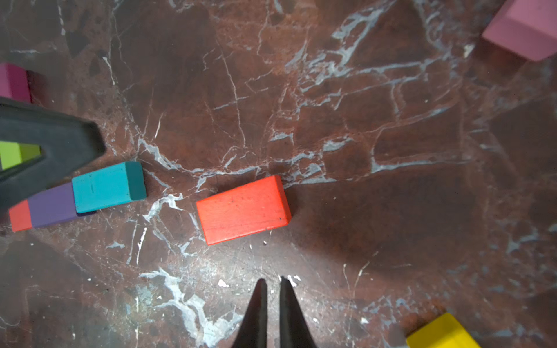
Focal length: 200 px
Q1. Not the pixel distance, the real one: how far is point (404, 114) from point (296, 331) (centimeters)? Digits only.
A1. 11.9

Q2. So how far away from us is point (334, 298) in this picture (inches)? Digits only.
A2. 5.0

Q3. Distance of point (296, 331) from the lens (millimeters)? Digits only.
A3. 64

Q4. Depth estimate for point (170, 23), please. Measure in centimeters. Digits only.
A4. 15.5

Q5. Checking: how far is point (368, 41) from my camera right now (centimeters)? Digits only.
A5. 11.9

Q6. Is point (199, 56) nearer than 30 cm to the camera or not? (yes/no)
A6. yes

